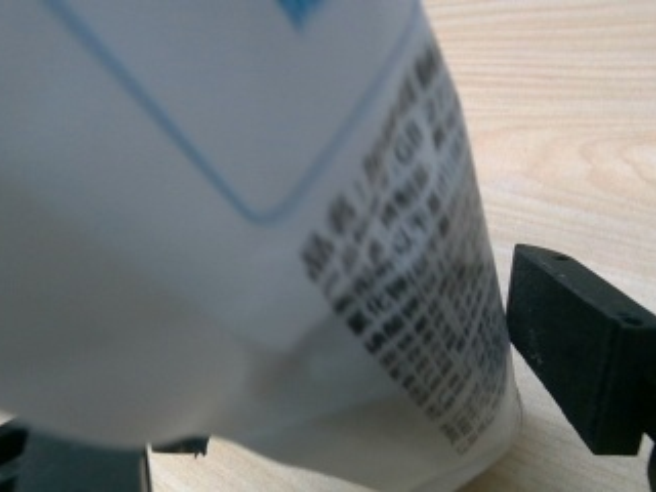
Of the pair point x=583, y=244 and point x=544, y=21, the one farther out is point x=544, y=21.
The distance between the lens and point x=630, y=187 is 14.9 cm.
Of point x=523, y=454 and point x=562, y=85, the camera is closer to point x=523, y=454.
